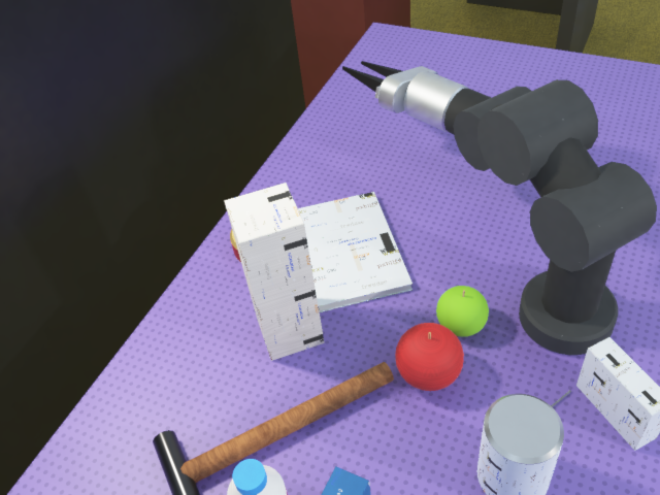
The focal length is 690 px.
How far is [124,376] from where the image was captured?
86.8cm

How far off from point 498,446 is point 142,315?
0.80 m

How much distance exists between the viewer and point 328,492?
659mm

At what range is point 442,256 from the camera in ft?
3.14

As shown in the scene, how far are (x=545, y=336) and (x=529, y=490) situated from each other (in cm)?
20.6

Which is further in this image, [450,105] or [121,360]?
[450,105]

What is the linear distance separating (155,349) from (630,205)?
0.59 meters

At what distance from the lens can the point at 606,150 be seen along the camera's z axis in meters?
1.08

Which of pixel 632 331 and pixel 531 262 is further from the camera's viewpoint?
pixel 531 262

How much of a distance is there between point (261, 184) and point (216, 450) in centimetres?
46.7

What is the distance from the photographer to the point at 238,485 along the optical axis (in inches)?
24.59

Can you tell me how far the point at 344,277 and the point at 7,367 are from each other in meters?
0.51

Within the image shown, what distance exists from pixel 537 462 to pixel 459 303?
9.30 inches

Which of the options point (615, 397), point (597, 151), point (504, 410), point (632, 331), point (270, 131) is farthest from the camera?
point (270, 131)

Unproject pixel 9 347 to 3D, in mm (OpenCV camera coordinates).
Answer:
(-458, 142, 987)

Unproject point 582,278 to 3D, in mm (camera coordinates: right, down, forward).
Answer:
(278, 35, 761)

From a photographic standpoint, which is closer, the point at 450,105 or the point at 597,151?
the point at 450,105

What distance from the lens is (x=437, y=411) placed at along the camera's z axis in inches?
31.30

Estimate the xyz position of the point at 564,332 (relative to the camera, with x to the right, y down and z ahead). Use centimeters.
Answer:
(27.6, 10.0, 81.2)

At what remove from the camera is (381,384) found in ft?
2.66

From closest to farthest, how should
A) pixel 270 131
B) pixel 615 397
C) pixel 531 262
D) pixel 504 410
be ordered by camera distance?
pixel 504 410 < pixel 615 397 < pixel 531 262 < pixel 270 131

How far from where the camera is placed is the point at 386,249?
958mm

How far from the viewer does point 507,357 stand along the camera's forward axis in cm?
83.7
